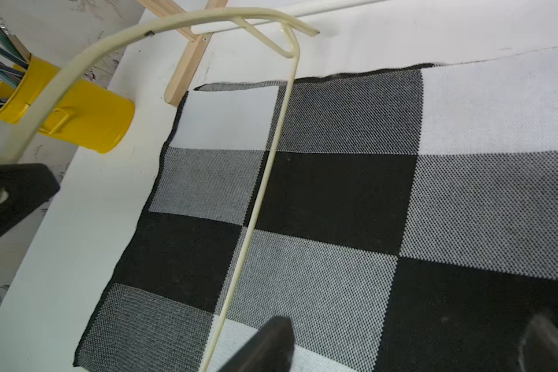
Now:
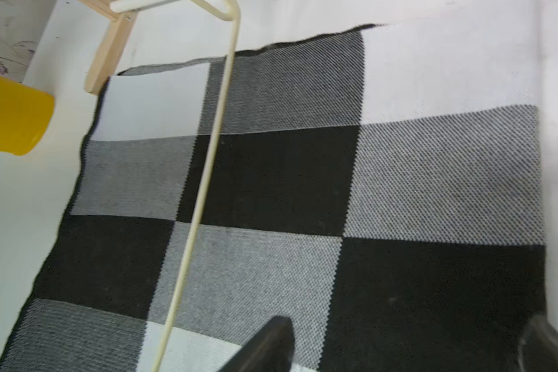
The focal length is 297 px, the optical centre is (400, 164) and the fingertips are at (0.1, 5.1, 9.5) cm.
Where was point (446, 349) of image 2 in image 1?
[495, 371]
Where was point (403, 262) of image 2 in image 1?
[456, 285]
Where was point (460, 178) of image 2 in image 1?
[512, 212]
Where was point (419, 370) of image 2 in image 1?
out of view
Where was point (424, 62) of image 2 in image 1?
[481, 102]
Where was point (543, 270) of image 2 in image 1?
out of view
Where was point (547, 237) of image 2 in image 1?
out of view
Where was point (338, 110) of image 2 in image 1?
[397, 139]
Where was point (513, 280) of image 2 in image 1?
out of view
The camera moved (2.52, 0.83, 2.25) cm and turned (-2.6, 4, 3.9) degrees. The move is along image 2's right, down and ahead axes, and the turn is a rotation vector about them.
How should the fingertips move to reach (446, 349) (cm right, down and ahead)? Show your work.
Same point in image 1: (495, 371)
Lens distortion: small
Corrected for the turn = (495, 371) rotated by (2.6, -4, -3.9) degrees = (483, 342)
Shift in x = 483 - 446 = 37 px
Pixels from centre = 483 - 400 = 83 px
Depth = (focal length * move right - pixels from centre * move ahead) / shift = (297 * 2.52 - 83 * 2.25) / 37 = (748.44 - 186.75) / 37 = 561.69 / 37 = 15.2 cm
Right of the camera: about 2.3 cm
Down from the camera: about 8.9 cm
Offset = (right, down, depth) - fingertips = (2.3, 8.9, 15.2) - (0.1, 5.1, 9.5) = (2.2, 3.8, 5.7) cm
Would the fingertips close on that exact spot? no
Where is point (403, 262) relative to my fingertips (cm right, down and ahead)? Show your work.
Same point in image 1: (456, 285)
Lens distortion: small
Corrected for the turn = (456, 285) rotated by (2.6, -4, -3.9) degrees = (441, 265)
Shift in x = 441 - 403 = 38 px
Pixels from centre = 441 - 400 = 41 px
Depth = (focal length * move right - pixels from centre * move ahead) / shift = (297 * 2.52 - 41 * 2.25) / 38 = (748.44 - 92.25) / 38 = 656.19 / 38 = 17.3 cm
Right of the camera: about 0.2 cm
Down from the camera: about 5.3 cm
Offset = (right, down, depth) - fingertips = (0.2, 5.3, 17.3) - (0.1, 5.1, 9.5) = (0.1, 0.2, 7.8) cm
Would the fingertips close on that exact spot? no
